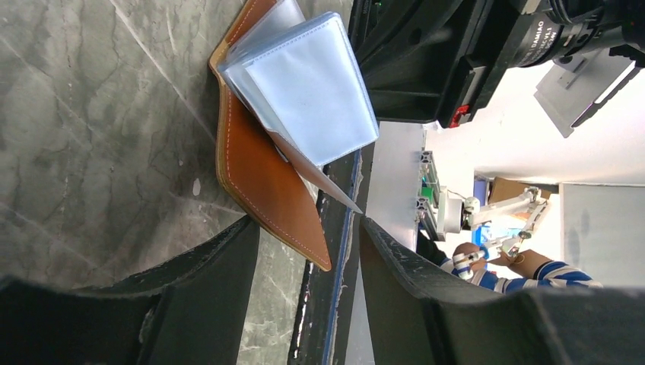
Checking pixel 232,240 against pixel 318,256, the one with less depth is pixel 232,240.
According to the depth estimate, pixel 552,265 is 99 centimetres from the camera.
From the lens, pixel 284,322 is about 25 centimetres away.
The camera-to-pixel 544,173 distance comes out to 217 centimetres.
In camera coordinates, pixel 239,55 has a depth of 16 centimetres.
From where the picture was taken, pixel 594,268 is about 214 centimetres away.
